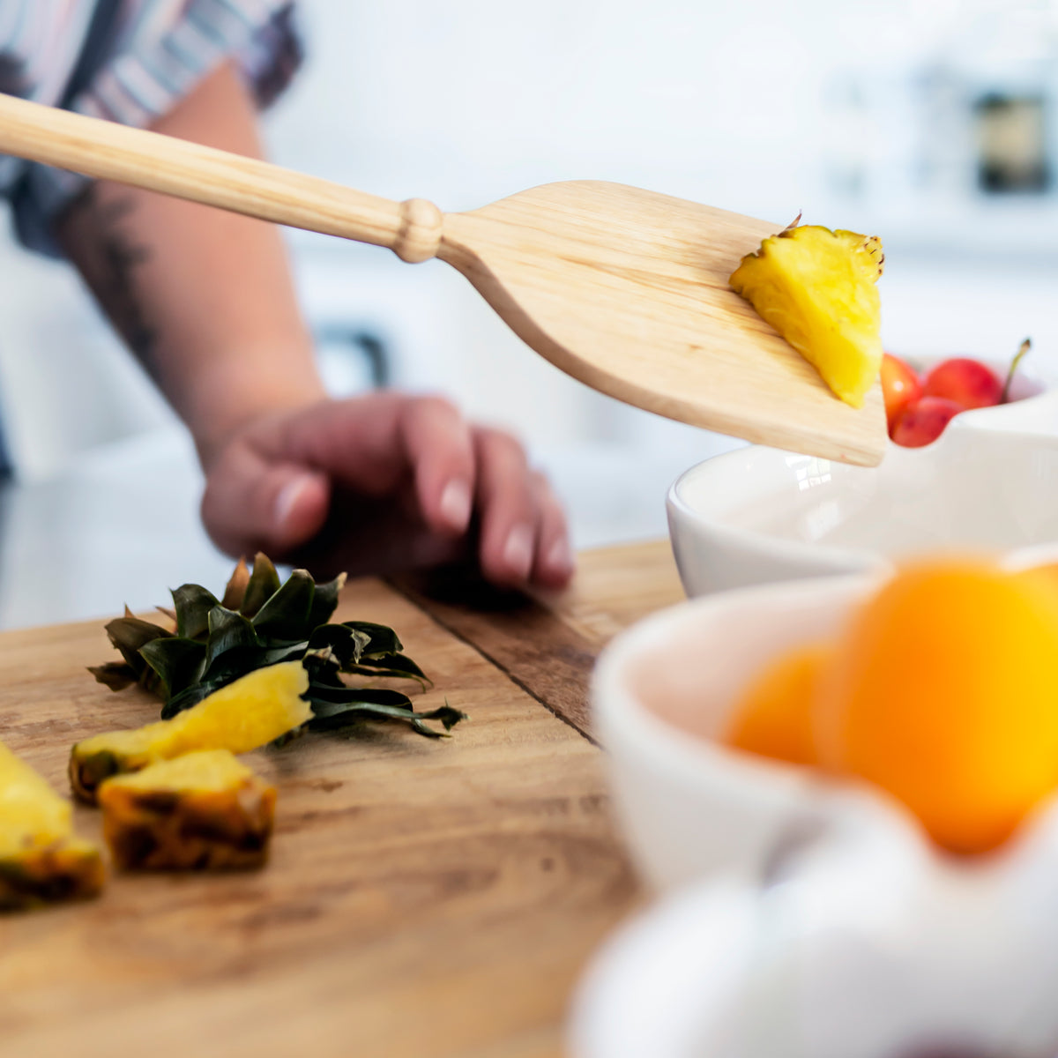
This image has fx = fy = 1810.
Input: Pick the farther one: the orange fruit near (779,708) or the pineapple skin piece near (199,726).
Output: the pineapple skin piece
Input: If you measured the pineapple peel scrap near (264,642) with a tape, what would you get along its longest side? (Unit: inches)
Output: 5.0 inches
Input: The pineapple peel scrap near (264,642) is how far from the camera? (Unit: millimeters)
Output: 629 millimeters
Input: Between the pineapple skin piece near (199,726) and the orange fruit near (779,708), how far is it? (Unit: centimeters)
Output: 21.1 centimeters
